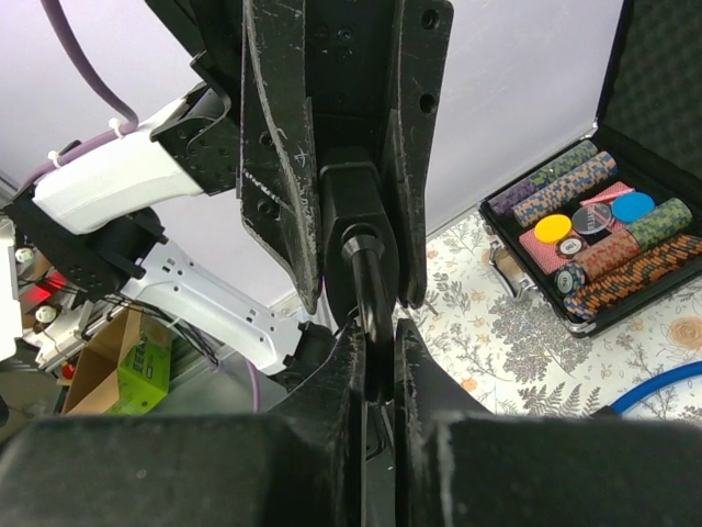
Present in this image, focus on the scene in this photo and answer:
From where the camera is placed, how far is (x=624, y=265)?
0.529 meters

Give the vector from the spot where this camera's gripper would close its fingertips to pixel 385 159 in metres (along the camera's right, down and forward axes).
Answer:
(0.005, -0.063, 0.047)

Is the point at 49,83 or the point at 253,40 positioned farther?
the point at 49,83

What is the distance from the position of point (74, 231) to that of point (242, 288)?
18.66 inches

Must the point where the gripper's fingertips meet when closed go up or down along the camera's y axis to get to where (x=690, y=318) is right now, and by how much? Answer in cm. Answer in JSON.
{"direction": "down", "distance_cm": 3.9}

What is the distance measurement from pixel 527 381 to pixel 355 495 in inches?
21.17

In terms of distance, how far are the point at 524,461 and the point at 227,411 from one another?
87.0cm

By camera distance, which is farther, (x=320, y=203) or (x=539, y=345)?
(x=539, y=345)

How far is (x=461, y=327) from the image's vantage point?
64.8 centimetres

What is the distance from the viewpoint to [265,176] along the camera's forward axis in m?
0.200

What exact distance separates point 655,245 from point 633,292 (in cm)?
7.0

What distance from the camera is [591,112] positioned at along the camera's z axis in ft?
2.721

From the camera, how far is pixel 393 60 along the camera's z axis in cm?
19.2

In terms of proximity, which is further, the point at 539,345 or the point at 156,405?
the point at 156,405

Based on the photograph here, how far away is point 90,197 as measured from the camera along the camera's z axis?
0.409m

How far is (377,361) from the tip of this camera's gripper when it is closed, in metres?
0.031

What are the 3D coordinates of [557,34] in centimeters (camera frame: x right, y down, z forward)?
(33.2, -36.8, 73.9)

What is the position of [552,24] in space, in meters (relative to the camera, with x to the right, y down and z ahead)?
(0.319, -0.378, 0.729)

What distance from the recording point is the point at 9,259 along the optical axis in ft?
2.334

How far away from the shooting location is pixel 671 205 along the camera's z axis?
52.5 centimetres

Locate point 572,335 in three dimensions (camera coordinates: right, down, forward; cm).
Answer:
(26.3, 8.5, 54.4)

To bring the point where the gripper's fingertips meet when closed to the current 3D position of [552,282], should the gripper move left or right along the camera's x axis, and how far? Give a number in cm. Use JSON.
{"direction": "right", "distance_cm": 24.4}

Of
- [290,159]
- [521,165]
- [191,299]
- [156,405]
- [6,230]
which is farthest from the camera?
[156,405]

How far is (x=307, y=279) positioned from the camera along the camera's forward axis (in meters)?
0.161

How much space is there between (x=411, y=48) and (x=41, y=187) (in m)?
0.376

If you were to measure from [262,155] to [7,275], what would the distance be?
68.4 centimetres

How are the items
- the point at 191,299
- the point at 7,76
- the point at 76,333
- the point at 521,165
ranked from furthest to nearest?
the point at 76,333, the point at 521,165, the point at 7,76, the point at 191,299
